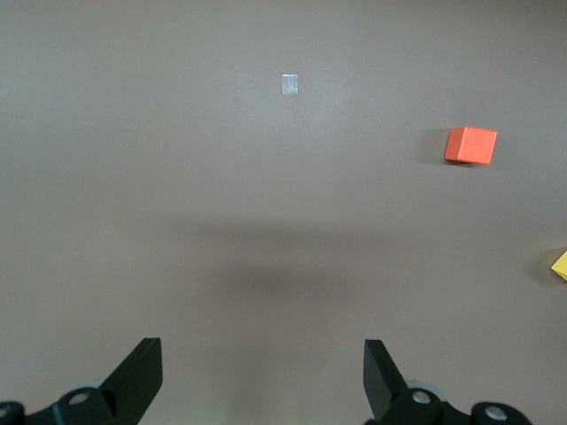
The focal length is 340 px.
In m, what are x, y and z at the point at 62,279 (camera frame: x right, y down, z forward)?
(-0.396, 0.112, 0.603)

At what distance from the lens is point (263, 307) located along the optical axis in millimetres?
602

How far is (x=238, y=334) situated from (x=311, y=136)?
0.366 metres

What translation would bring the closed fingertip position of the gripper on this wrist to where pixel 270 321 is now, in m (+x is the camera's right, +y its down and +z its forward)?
(-0.017, 0.124, 0.442)

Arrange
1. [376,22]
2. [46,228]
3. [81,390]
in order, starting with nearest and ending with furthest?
[81,390] → [376,22] → [46,228]

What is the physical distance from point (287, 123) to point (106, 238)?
1.197ft

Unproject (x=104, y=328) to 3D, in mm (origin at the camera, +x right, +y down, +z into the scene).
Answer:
(-330, 204, 617)

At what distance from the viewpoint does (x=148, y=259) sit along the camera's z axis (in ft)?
1.944

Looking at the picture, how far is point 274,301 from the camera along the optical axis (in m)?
0.600

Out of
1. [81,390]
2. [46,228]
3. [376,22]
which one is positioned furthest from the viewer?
[46,228]

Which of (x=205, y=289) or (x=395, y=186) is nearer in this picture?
(x=395, y=186)

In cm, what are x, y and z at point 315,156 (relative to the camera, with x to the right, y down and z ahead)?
(4.8, -9.7, 55.6)

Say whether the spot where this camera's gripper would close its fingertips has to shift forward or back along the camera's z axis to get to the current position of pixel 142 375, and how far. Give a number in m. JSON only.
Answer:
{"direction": "back", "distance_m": 0.034}

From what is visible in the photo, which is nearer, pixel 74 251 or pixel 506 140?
pixel 506 140

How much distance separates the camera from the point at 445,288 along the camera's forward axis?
23.16 inches

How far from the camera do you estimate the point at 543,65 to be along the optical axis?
0.524 metres

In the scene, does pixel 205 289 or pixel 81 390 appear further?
pixel 205 289

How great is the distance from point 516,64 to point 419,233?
0.977 ft

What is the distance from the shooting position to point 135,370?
0.123 m

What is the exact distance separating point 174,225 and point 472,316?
1.769 ft

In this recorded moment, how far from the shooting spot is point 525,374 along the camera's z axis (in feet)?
2.008

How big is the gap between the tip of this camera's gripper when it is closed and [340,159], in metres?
0.432

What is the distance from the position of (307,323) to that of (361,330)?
9.6cm

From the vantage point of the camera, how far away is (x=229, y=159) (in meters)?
0.560

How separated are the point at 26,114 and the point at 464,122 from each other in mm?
708

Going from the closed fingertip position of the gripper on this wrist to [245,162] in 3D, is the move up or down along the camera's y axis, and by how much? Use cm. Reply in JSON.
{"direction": "up", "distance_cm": 15.0}

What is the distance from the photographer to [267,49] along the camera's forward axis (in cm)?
52.9
